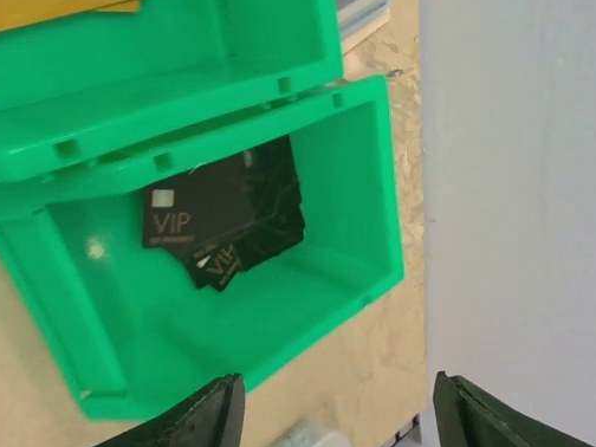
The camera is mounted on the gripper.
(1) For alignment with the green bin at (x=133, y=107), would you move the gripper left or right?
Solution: left
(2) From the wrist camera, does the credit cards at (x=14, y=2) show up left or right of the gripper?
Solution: left
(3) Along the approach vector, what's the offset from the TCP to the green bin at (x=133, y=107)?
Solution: 9.1 cm
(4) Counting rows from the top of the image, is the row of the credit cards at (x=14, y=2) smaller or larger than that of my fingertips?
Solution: smaller
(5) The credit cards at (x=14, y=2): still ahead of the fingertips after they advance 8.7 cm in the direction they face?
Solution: yes
